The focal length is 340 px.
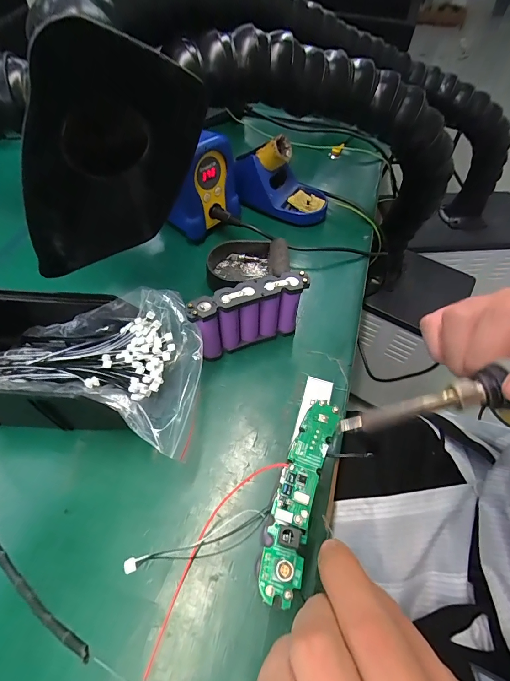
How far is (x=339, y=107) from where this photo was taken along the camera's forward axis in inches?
18.16

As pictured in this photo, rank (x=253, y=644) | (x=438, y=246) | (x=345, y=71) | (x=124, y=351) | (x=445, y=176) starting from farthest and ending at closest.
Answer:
1. (x=438, y=246)
2. (x=445, y=176)
3. (x=345, y=71)
4. (x=124, y=351)
5. (x=253, y=644)

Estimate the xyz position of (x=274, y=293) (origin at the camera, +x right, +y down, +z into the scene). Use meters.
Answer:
(0.018, -0.043, 0.312)

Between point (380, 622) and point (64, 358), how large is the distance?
306 millimetres

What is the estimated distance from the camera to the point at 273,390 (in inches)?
13.37

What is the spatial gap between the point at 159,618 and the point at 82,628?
51 millimetres

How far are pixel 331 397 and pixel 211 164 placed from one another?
31.6 centimetres

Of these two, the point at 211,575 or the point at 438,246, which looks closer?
the point at 211,575

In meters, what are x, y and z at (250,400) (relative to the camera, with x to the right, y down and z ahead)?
(-0.005, 0.059, 0.332)

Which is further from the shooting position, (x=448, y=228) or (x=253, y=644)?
(x=448, y=228)

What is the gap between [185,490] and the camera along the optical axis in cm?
28.1

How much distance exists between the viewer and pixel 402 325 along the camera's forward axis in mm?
793

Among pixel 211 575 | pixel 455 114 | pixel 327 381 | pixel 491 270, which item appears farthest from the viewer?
pixel 491 270

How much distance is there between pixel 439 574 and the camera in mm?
347

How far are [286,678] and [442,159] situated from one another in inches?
25.07

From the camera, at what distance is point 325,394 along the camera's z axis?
33.5cm

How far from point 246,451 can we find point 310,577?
104 millimetres

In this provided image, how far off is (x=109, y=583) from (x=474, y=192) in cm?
119.3

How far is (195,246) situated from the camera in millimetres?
469

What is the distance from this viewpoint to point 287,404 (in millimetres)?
330

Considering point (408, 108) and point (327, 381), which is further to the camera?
point (408, 108)

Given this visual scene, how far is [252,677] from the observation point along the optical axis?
215 millimetres

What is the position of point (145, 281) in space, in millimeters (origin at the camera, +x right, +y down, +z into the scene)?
(-151, -81, 465)
